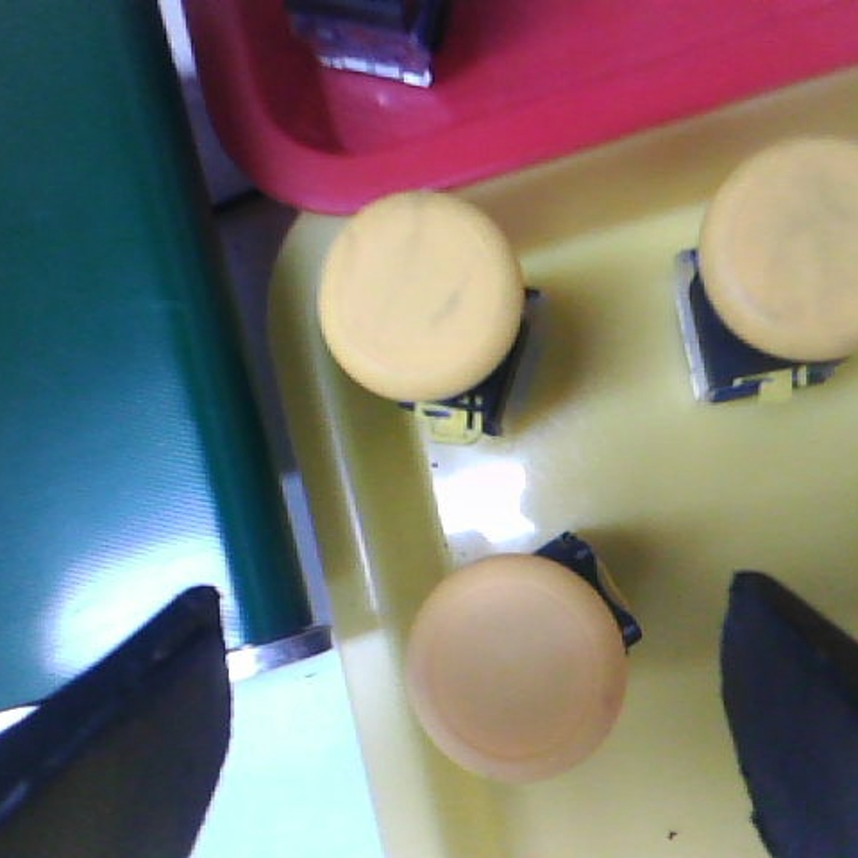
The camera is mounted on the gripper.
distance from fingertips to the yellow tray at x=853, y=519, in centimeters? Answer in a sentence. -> The Euclidean distance from the gripper fingertips to the yellow tray at x=853, y=519 is 13 cm.
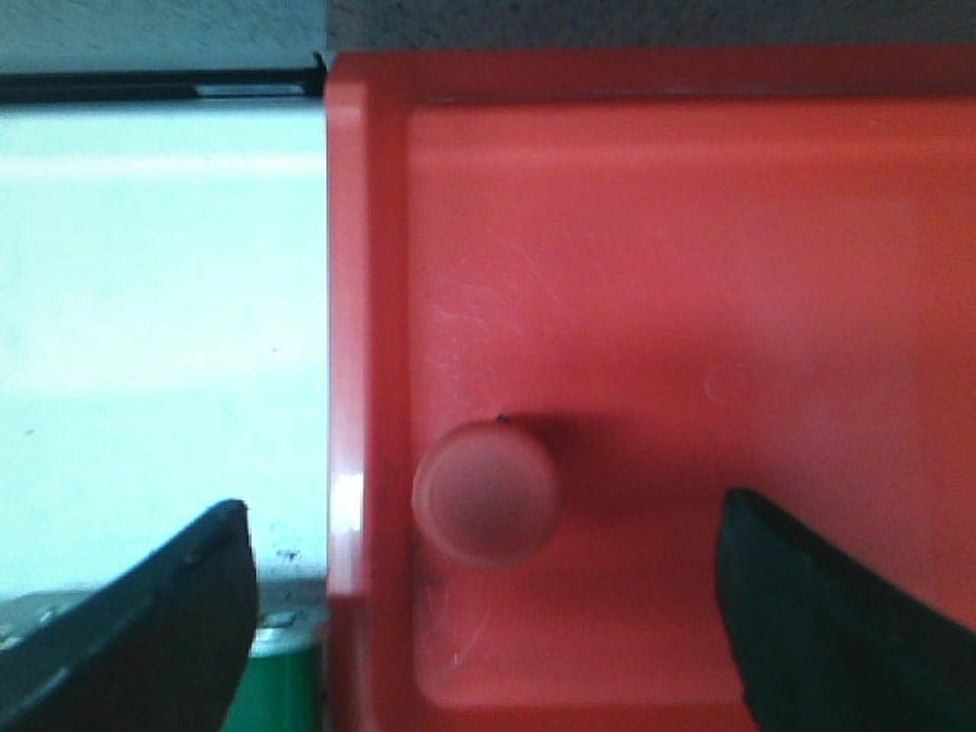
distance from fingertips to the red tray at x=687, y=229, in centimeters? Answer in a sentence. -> The Euclidean distance from the gripper fingertips to the red tray at x=687, y=229 is 19 cm.
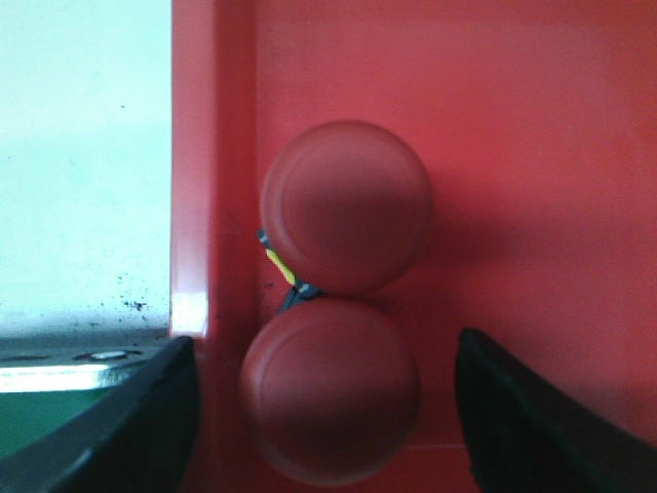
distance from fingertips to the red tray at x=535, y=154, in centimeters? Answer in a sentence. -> The Euclidean distance from the gripper fingertips to the red tray at x=535, y=154 is 12 cm.
